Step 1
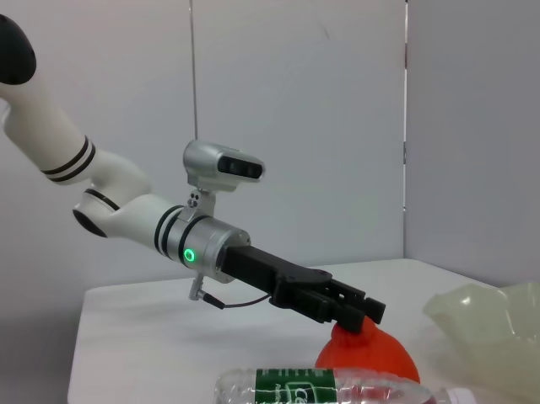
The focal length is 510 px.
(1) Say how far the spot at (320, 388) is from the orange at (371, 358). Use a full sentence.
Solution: The straight-line distance between the spot at (320, 388) and the orange at (371, 358) is 3.8 inches.
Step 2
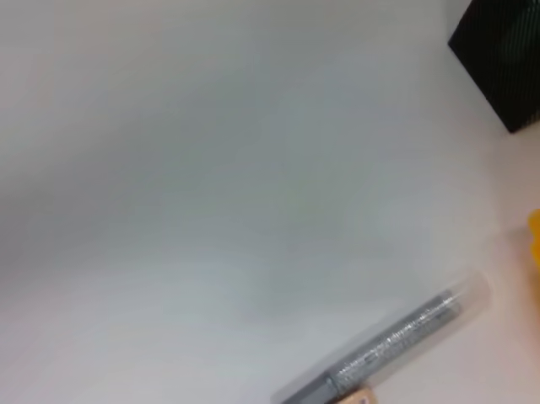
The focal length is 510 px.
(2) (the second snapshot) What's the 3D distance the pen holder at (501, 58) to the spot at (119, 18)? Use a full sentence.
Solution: Measured in 3D, the distance from the pen holder at (501, 58) to the spot at (119, 18) is 9.1 inches.
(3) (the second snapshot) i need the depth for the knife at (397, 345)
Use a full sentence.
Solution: Judging by eye, the knife at (397, 345) is 10.4 inches from the camera.
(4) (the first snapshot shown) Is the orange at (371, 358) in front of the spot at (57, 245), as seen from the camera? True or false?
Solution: True
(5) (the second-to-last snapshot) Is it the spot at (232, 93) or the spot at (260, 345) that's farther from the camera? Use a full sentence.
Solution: Of the two, the spot at (232, 93) and the spot at (260, 345), the farther is the spot at (232, 93).
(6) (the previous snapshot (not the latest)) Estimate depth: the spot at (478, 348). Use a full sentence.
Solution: The distance between the lens and the spot at (478, 348) is 18.6 inches.
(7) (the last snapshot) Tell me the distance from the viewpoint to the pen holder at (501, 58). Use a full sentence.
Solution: Judging by eye, the pen holder at (501, 58) is 11.3 inches from the camera.
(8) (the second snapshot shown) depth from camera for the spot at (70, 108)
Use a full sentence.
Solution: The z-distance from the camera to the spot at (70, 108) is 12.0 inches.
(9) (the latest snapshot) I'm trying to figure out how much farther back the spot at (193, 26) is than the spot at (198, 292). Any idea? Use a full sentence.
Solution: The distance from the camera to the spot at (193, 26) exceeds that to the spot at (198, 292) by 2.0 inches.
